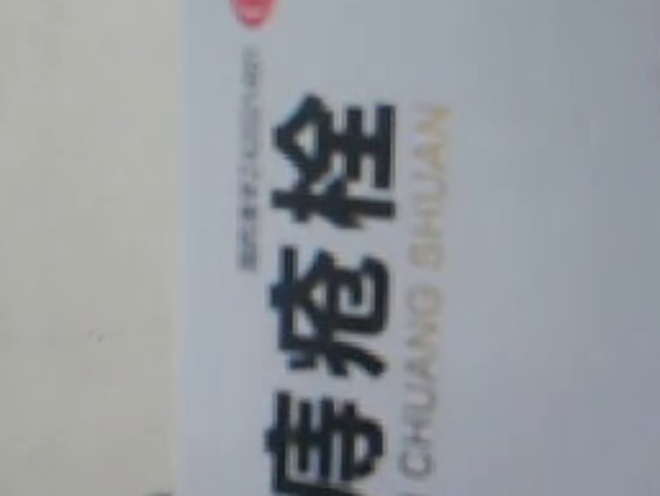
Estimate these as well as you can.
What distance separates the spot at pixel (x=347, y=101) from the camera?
0.094 m

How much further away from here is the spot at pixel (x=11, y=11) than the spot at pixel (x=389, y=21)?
0.168 m

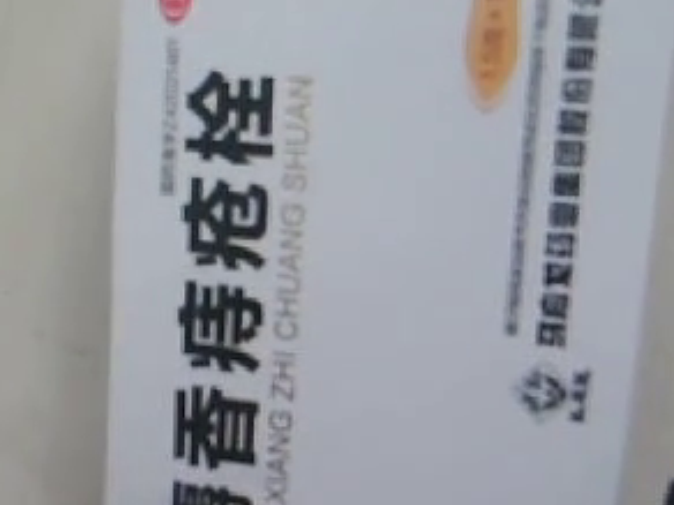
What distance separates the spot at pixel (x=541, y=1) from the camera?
0.116 m

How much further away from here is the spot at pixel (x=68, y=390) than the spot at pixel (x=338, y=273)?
0.041 m

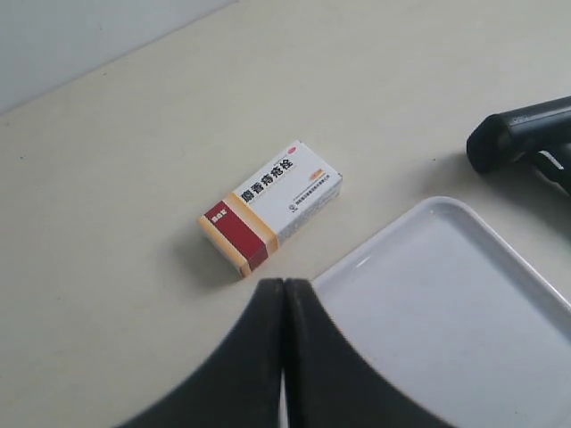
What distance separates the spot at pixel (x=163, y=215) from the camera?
0.418 m

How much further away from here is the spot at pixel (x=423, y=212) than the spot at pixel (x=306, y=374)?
0.329 m

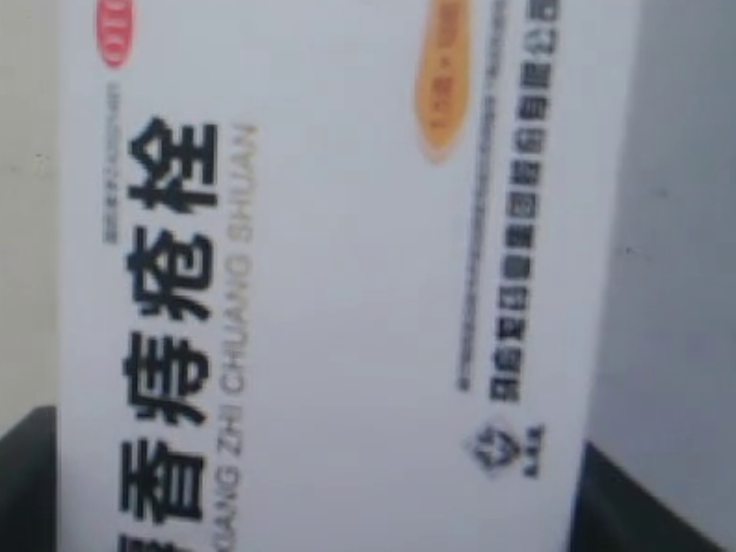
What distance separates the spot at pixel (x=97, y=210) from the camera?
0.095 m

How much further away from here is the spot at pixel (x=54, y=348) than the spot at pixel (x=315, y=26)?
0.159 m

